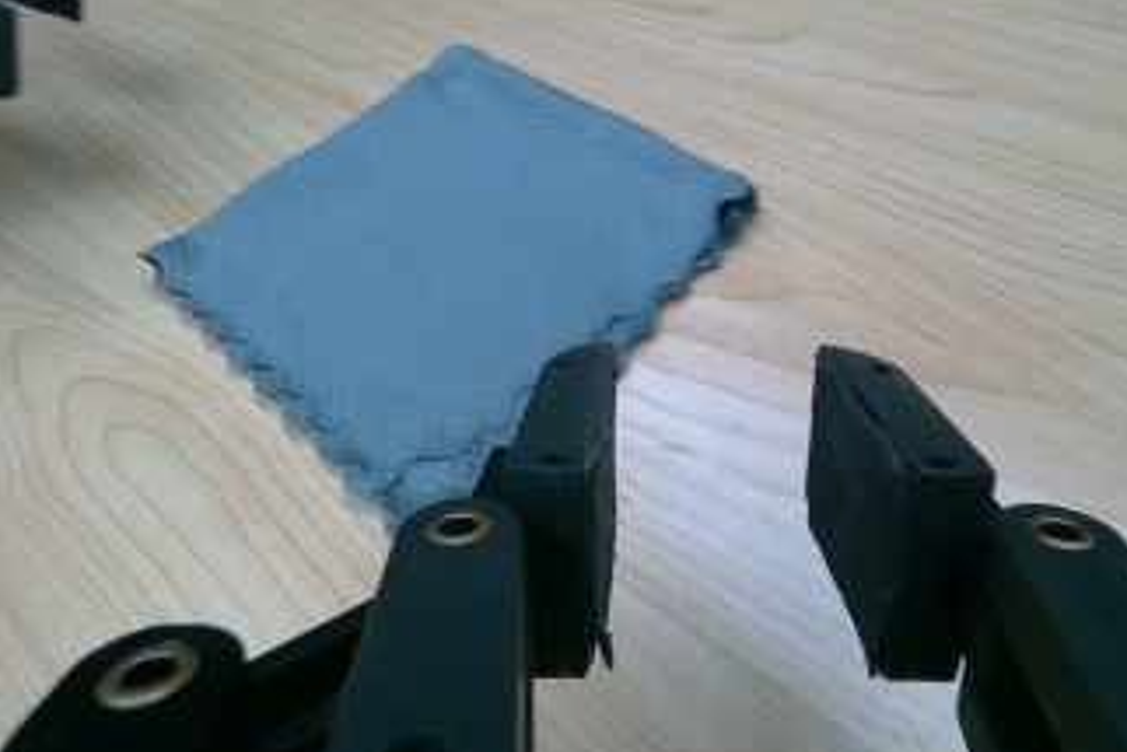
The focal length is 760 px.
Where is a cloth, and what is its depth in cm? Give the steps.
Location: (481, 236)
Endpoints: (275, 398), (606, 112)
Span in pixels = sqrt((606 - 275)^2 + (398 - 112)^2) = 437 px
Actual span ≈ 12.2 cm
Distance = focal length * actual span / span in pixels = 760 * 12.2 / 437 = 21.2 cm
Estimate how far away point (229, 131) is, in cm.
24.8
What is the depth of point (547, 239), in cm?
20.3
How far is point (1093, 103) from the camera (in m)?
0.222
